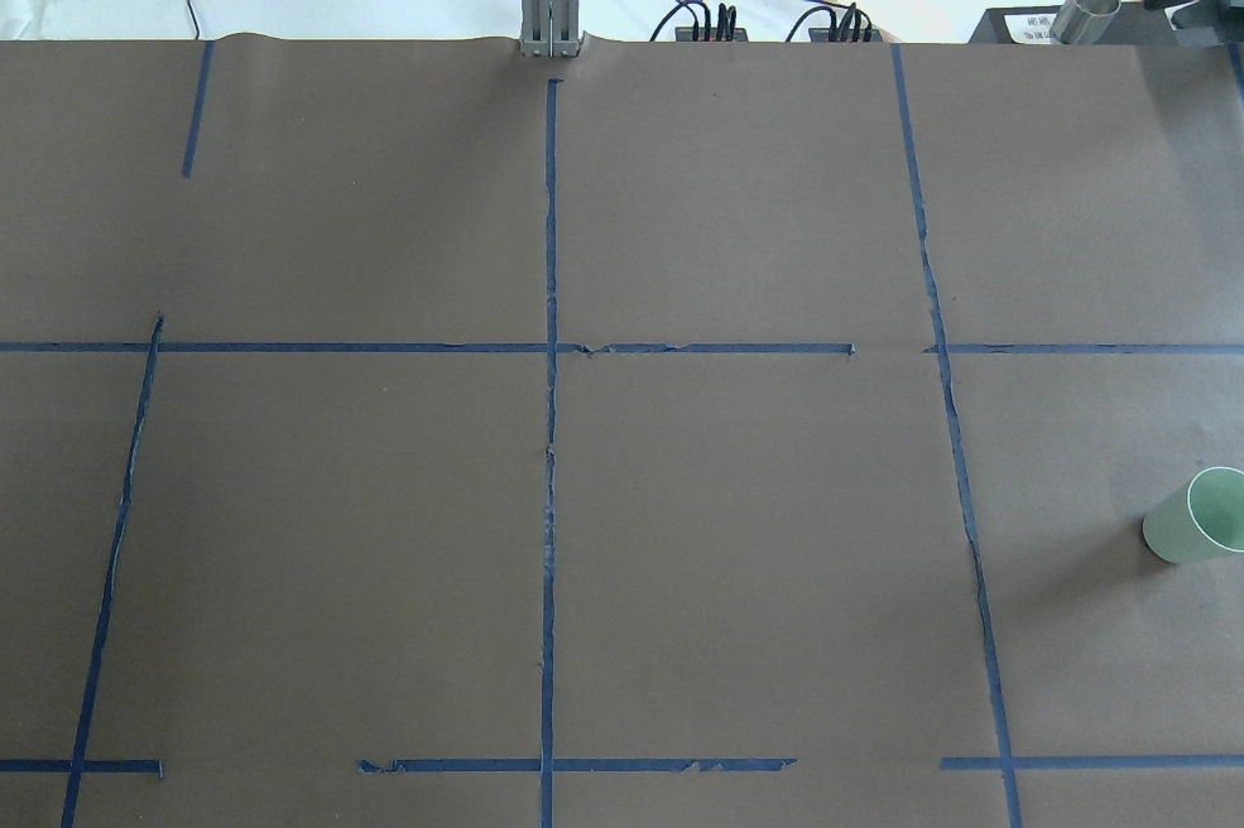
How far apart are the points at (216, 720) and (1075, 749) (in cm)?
74.5
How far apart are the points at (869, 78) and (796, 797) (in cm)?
79.2
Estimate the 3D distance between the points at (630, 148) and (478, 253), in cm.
21.7
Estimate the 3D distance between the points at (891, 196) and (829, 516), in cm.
38.3
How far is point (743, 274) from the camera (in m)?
0.933
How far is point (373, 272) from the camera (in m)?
0.932
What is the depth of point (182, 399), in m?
0.871
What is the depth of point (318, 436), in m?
0.862
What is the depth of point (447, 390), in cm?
88.5
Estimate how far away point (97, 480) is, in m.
0.849
